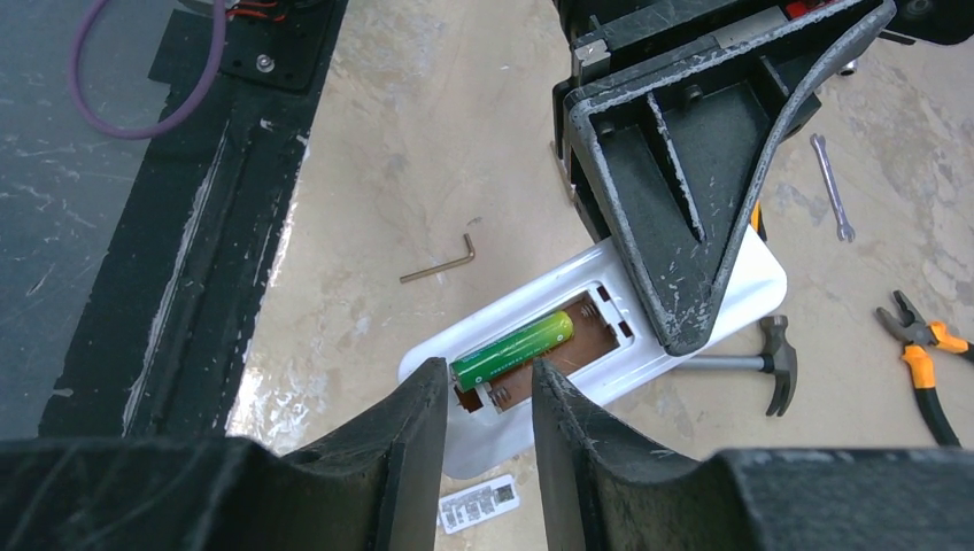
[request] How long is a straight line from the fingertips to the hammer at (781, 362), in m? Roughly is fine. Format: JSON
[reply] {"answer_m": 0.34}
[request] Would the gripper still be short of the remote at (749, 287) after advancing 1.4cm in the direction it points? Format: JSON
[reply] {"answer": true}
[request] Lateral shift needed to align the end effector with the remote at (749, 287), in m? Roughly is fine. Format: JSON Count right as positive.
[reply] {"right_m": 0.08}
